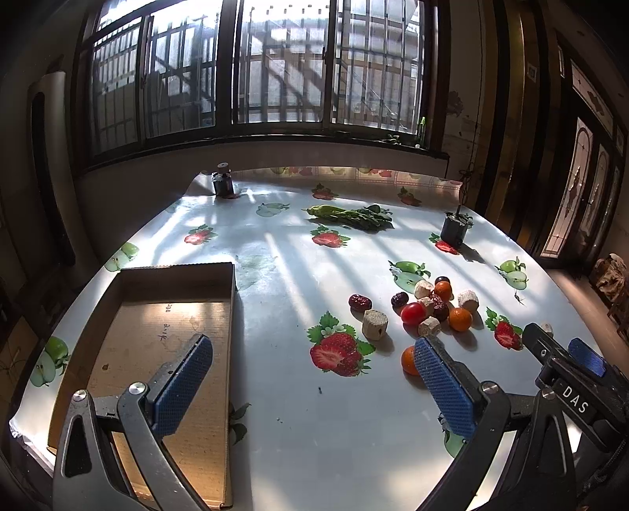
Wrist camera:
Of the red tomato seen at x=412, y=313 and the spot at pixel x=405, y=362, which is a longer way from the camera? The red tomato seen at x=412, y=313 lies farther out.
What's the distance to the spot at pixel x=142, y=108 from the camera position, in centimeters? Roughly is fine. 107 cm from the camera.
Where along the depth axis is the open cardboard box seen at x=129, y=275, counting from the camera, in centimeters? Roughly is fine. I'd estimate 31 cm.
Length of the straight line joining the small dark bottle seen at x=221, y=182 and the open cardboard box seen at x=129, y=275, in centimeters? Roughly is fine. Straight line: 42 cm.
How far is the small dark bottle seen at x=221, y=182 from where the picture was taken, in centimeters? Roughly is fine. Maybe 64 cm.
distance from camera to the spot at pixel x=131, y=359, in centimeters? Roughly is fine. I'd estimate 21 cm.
